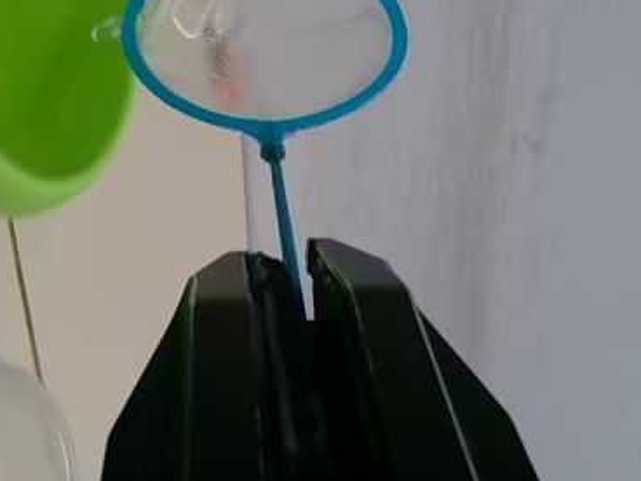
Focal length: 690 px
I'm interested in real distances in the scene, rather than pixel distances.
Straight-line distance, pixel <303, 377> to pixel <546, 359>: 657 mm.
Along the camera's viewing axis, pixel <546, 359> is 686 mm out.
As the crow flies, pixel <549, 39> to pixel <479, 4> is 62 mm.
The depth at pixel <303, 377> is 72 mm.
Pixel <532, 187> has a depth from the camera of 619 mm.
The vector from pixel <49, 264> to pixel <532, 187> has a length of 445 mm.
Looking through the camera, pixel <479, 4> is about 560 mm away.
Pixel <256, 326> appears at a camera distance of 73 mm.
